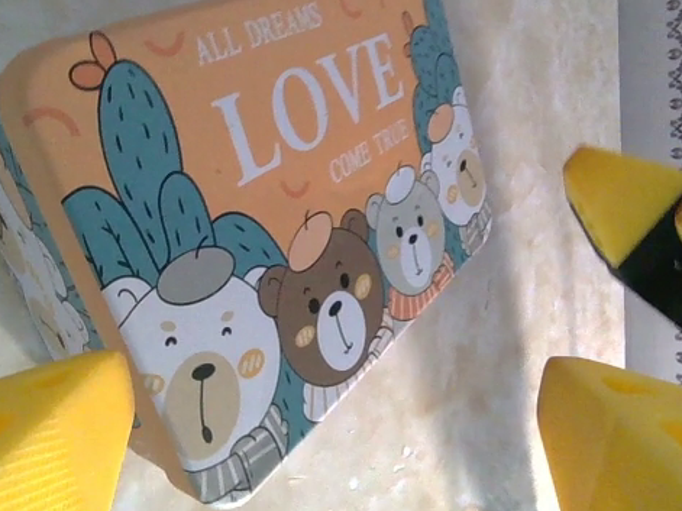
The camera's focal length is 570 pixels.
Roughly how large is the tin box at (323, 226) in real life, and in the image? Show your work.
Real size ≈ 18.5 cm
Endpoints: (28, 304), (486, 183)
Size in pixels = √((486 - 28)² + (304 - 183)²) = 474 px
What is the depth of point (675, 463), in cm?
6.0
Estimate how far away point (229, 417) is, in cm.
15.1
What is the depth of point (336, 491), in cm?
28.6
